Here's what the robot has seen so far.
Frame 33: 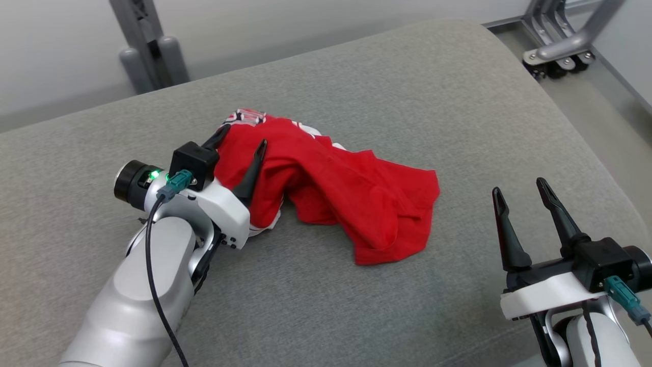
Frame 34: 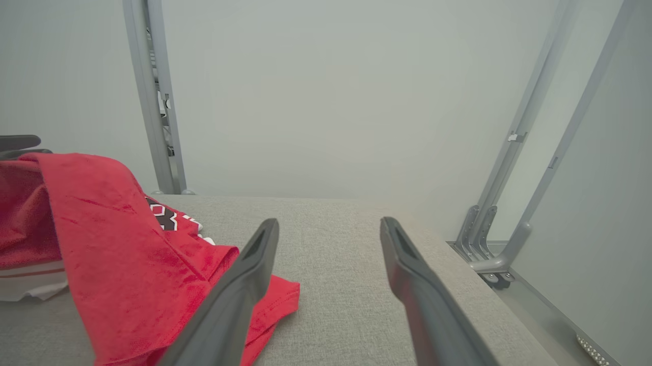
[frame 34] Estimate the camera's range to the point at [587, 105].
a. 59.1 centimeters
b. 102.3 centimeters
a
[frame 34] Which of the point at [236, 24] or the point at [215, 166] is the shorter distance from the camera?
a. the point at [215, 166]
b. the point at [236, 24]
b
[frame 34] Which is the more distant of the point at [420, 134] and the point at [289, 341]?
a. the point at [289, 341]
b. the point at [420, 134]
b
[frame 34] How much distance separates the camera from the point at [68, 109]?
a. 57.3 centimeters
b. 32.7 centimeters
a
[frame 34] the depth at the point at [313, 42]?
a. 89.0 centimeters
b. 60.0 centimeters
b
